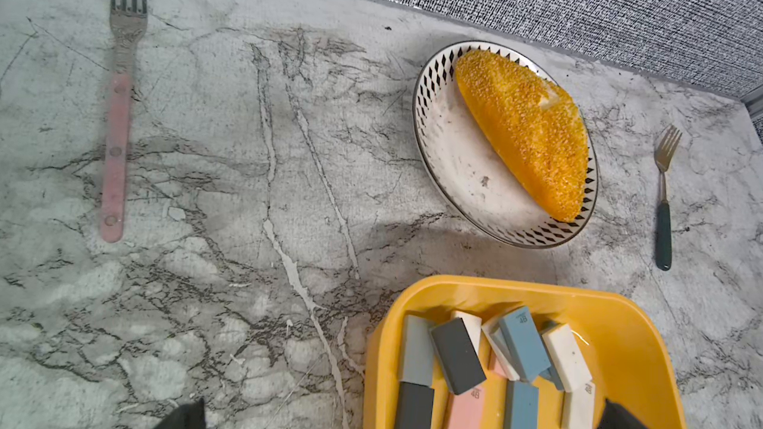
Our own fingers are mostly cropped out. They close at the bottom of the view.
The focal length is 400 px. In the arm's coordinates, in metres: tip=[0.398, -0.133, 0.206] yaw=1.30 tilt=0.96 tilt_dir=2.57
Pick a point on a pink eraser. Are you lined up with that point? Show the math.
Pink eraser: pixel (464, 408)
Spot straight below the gripper: (277, 404)
Gap right in the picture ~ 0.130 m
Gap up in the picture ~ -0.004 m
Picture right, in the arm's axes = (cos(yaw), sin(yaw)) = (cos(1.30), sin(1.30)) = (0.267, 0.964)
Picture up, in the arm's axes = (-sin(yaw), cos(yaw)) = (-0.964, 0.267)
Move = gap right * picture right + gap up * picture up = 0.130 * (0.267, 0.964) + (-0.004) * (-0.964, 0.267) = (0.039, 0.124) m
New position = tip + move = (0.398, -0.133) + (0.039, 0.124) = (0.437, -0.009) m
Length of the move = sqrt(0.039**2 + 0.124**2) = 0.130 m
Lined up (within 0.02 m)? 0.130 >= 0.02, so no
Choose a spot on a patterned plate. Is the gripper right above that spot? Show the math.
Patterned plate: pixel (476, 183)
Spot straight below the gripper: (277, 404)
Gap right in the picture ~ 0.158 m
Gap up in the picture ~ 0.170 m
Picture right, in the arm's axes = (cos(yaw), sin(yaw)) = (cos(1.30), sin(1.30)) = (0.267, 0.964)
Picture up, in the arm's axes = (-sin(yaw), cos(yaw)) = (-0.964, 0.267)
Move = gap right * picture right + gap up * picture up = 0.158 * (0.267, 0.964) + 0.170 * (-0.964, 0.267) = (-0.122, 0.198) m
New position = tip + move = (0.398, -0.133) + (-0.122, 0.198) = (0.276, 0.065) m
Length of the move = sqrt((-0.122)**2 + 0.198**2) = 0.233 m
Lined up (within 0.02 m)? 0.233 >= 0.02, so no
